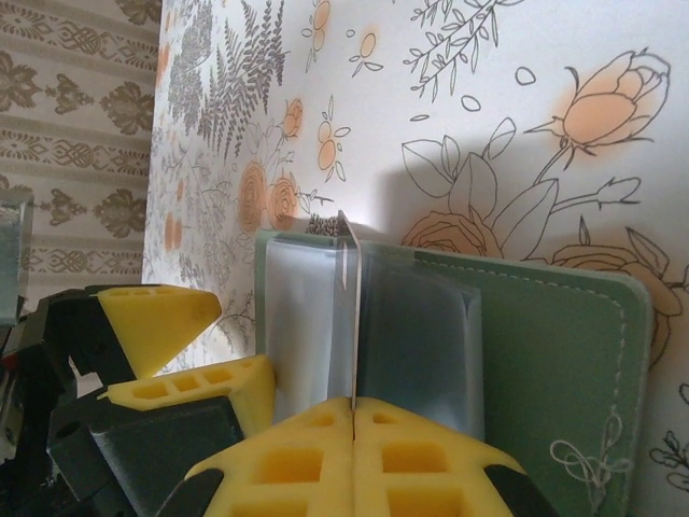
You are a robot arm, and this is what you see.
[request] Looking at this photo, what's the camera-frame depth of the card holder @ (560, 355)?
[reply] approximately 8.3 cm
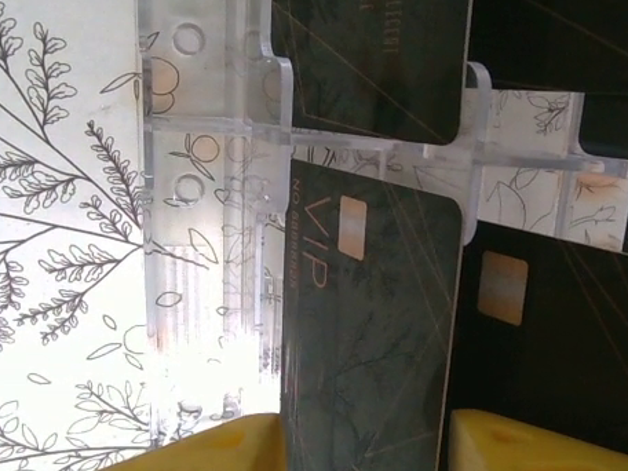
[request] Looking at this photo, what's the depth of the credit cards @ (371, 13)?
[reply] approximately 8.3 cm
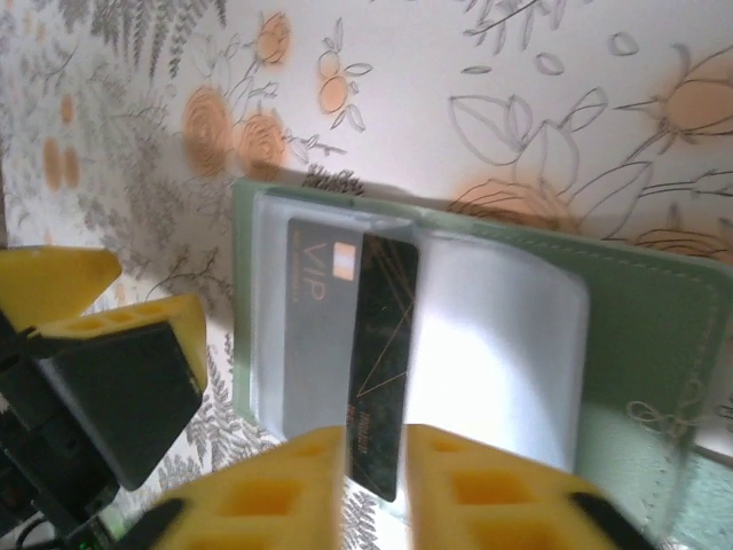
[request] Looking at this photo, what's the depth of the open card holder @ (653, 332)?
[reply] approximately 9.7 cm
